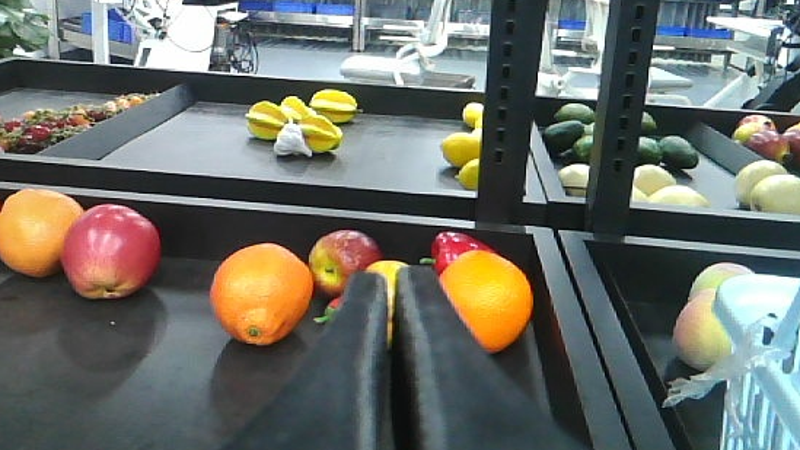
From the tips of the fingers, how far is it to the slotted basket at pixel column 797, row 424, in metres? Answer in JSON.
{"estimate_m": 0.343}

